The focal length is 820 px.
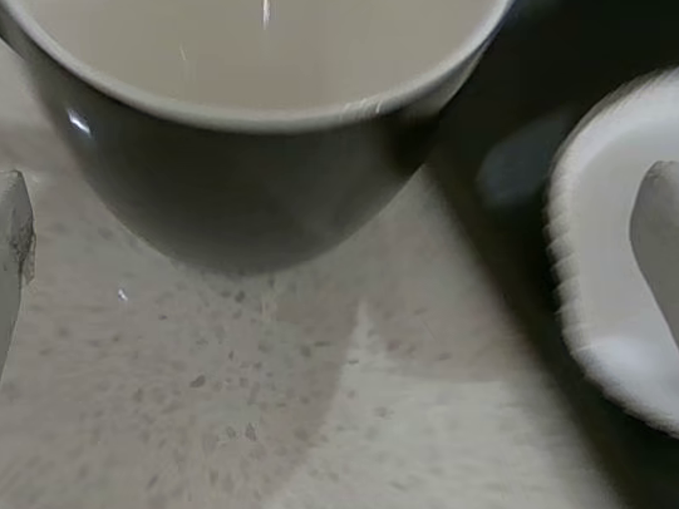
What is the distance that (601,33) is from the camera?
0.263 m

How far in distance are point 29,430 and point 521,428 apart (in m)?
0.124

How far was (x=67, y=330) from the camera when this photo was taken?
20.8 cm

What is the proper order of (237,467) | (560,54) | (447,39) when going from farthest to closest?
(560,54) > (237,467) > (447,39)

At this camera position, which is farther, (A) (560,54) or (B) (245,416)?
(A) (560,54)

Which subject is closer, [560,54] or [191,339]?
[191,339]

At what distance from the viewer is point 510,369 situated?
21.9 cm

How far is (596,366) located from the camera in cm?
20.3

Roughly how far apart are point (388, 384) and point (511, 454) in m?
0.035

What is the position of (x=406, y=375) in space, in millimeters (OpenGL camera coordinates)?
(17, -31, -215)

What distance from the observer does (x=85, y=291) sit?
21.3 cm

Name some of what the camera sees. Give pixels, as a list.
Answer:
- cup [234,30]

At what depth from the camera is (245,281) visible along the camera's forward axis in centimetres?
22.0

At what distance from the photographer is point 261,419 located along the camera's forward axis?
0.205m

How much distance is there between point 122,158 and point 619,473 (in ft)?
0.463

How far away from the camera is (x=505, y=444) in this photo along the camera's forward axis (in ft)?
0.690

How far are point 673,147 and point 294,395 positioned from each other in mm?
129

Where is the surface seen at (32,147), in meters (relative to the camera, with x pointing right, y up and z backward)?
(-0.090, 0.031, -0.229)
